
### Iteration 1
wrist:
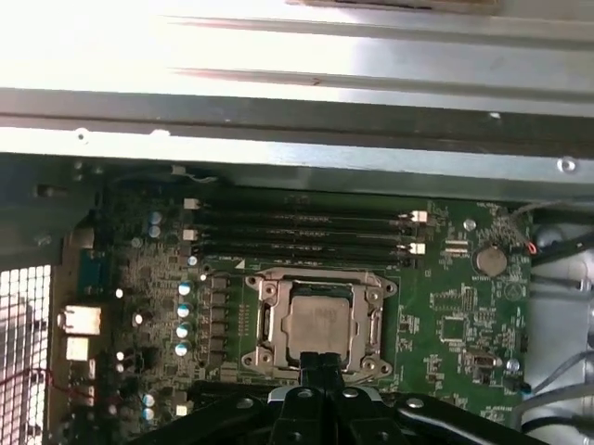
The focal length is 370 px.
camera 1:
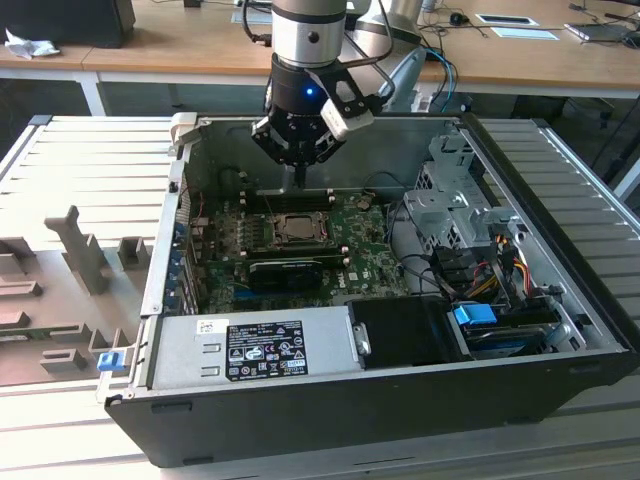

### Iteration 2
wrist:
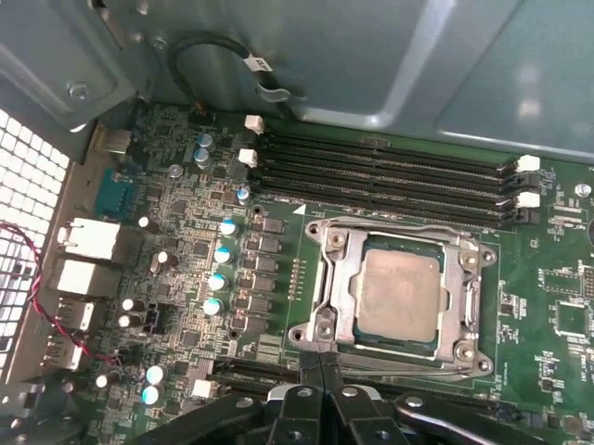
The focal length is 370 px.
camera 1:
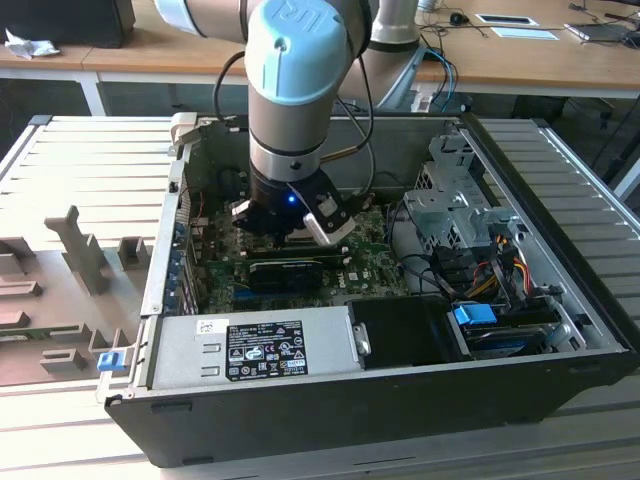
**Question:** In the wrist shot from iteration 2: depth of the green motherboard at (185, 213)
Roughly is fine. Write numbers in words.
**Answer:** two hundred one millimetres

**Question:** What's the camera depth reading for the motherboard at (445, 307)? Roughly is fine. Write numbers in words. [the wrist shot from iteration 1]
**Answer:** two hundred fifty-one millimetres

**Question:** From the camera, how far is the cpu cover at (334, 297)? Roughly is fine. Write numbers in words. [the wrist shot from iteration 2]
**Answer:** one hundred eighty-five millimetres

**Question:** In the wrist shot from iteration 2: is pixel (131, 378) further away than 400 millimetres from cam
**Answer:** no

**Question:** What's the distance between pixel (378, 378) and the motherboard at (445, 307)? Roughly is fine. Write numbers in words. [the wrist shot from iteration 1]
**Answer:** sixty-seven millimetres

